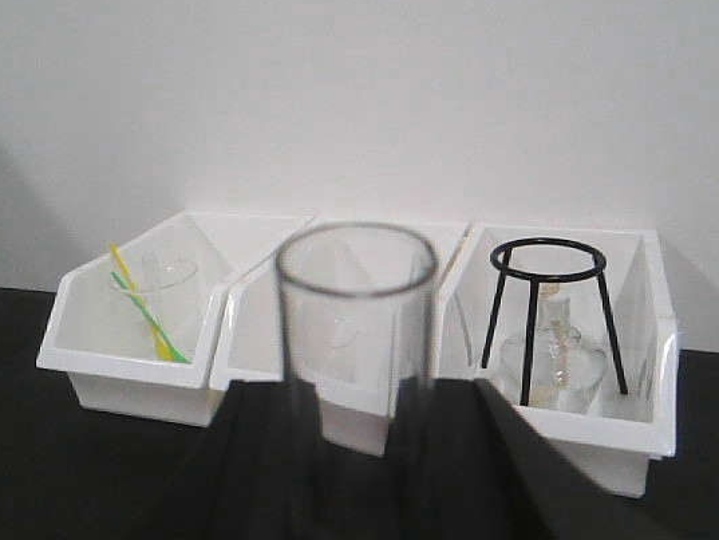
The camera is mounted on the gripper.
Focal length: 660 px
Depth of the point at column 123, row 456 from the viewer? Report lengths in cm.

About 50.8 centimetres.

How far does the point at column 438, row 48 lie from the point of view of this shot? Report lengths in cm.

About 57.2 centimetres.

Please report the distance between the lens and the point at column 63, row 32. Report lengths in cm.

About 68.6 centimetres.

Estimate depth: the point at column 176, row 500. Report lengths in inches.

About 3.4 inches.

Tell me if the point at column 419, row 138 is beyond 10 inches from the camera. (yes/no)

Yes.

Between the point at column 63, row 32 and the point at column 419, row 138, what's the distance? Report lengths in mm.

About 392 millimetres.

